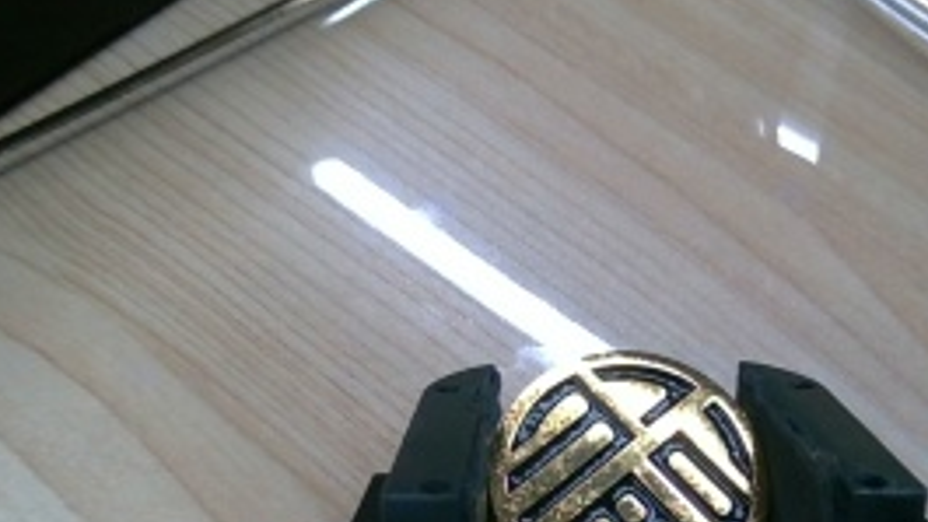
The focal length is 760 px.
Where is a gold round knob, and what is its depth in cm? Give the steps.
Location: (628, 509)
Edge pixels: (498, 518), (753, 454)
Span in the image = sqrt((753 - 498)^2 + (518 - 454)^2) = 263 px
True span ≈ 3.0 cm
Depth = focal length * true span / span in the image = 760 * 3.0 / 263 = 8.7 cm
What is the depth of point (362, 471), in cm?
12.2
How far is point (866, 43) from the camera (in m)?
0.166
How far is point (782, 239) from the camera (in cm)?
14.4
